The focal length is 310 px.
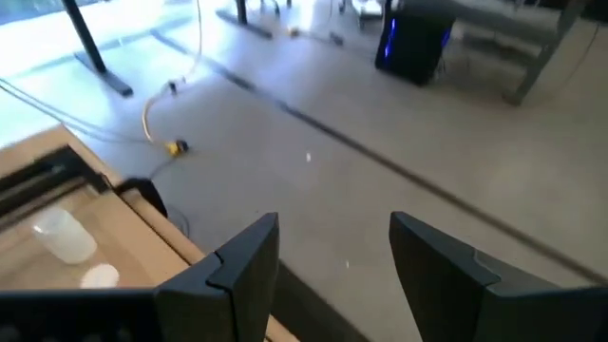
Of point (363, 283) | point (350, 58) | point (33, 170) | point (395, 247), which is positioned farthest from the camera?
point (350, 58)

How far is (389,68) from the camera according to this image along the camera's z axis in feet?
8.47

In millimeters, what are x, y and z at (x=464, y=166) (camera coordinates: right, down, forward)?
(956, -27, 1907)

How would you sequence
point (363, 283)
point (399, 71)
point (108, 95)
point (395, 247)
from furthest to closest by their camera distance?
point (399, 71)
point (108, 95)
point (363, 283)
point (395, 247)

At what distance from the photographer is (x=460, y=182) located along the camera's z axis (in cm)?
180.8

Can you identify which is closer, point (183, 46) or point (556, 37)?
point (556, 37)

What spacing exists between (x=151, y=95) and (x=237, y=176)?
99.6 cm

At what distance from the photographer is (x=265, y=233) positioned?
85 mm

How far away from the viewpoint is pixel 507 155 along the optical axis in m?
2.02

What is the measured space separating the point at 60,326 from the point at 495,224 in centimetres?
189.5

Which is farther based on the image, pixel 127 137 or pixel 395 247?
pixel 127 137

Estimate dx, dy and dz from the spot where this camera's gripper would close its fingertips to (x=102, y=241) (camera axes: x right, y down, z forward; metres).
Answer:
(-0.246, 0.061, 0.233)

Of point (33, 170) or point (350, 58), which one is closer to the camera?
point (33, 170)

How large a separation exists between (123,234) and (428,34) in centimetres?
246.5

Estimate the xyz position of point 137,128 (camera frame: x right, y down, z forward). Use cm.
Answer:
(-107.8, -26.4, 189.5)

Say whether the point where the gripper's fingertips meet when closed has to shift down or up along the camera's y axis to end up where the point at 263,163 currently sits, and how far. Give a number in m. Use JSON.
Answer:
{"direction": "up", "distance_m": 0.060}

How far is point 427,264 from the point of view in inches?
3.13

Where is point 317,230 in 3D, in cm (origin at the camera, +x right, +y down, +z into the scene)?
(3.5, 28.9, 150.3)

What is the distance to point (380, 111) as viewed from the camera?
2.22 meters

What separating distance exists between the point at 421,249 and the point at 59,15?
3856 mm

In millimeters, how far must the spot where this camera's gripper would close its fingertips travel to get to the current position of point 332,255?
1366

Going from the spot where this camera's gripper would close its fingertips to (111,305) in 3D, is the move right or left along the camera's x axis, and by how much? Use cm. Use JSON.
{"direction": "left", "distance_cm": 3.3}

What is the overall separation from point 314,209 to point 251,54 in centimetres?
166.4

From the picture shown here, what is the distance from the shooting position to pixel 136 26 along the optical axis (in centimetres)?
277.5

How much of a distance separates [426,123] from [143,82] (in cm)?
207.0

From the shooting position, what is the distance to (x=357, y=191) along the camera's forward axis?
169.4 centimetres

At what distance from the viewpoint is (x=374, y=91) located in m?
2.39
